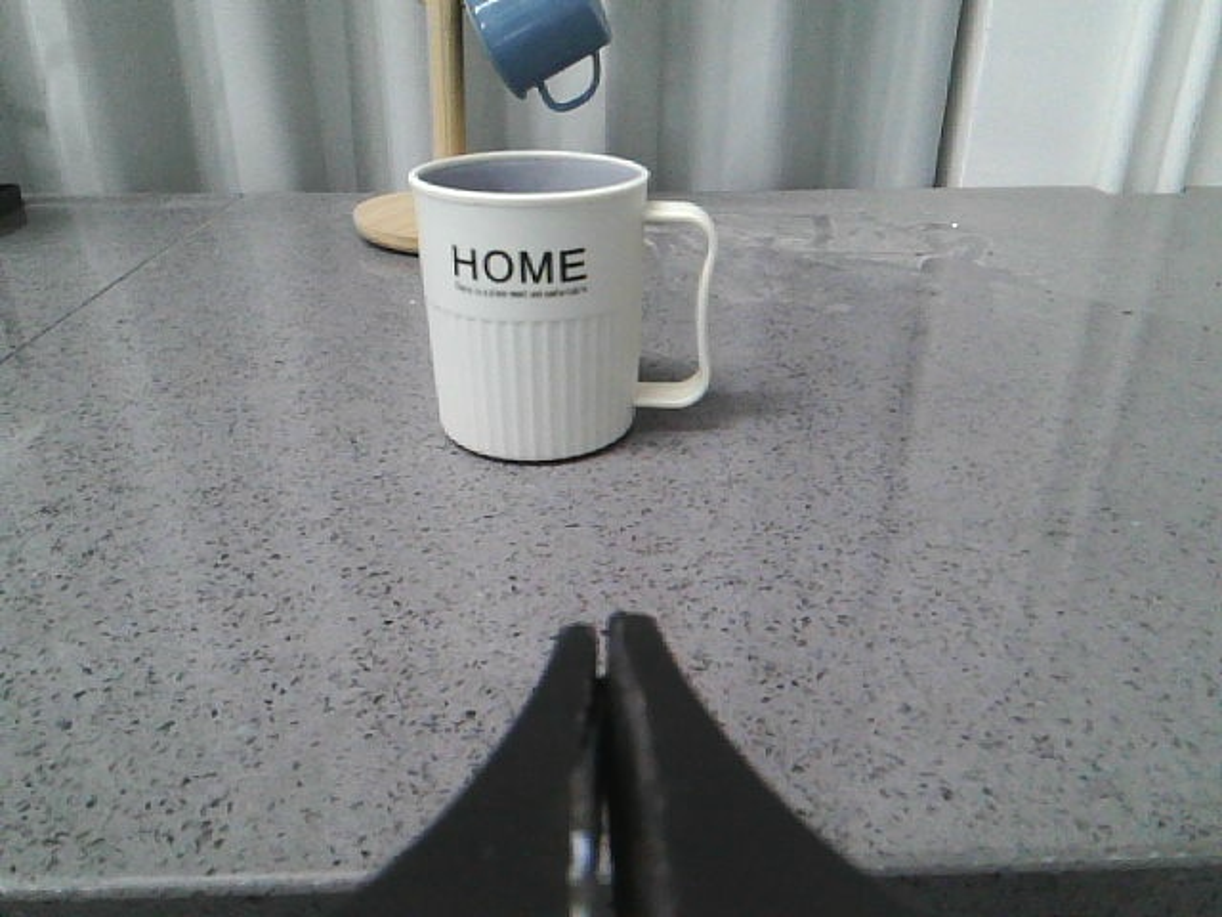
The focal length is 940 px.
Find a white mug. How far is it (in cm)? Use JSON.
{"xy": [531, 237], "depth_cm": 30.2}
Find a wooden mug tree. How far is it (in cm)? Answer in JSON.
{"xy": [384, 218], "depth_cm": 61.6}
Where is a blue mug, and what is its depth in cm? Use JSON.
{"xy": [537, 39], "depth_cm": 56.5}
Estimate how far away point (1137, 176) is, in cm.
75.3
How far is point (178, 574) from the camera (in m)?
0.279
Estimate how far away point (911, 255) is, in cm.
59.2
